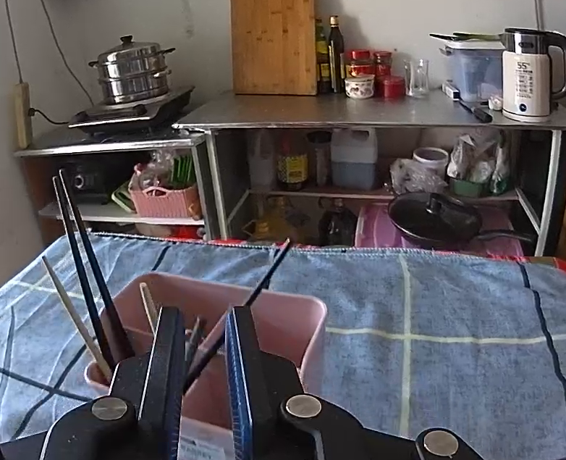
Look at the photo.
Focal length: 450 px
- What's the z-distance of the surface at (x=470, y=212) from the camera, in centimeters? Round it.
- 129 centimeters
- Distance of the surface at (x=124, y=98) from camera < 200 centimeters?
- yes
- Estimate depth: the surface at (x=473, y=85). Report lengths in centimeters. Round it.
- 124 centimeters
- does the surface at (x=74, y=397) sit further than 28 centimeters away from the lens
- yes
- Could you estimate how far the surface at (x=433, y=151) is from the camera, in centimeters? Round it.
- 153 centimeters
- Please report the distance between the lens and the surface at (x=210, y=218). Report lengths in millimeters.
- 1359 millimeters
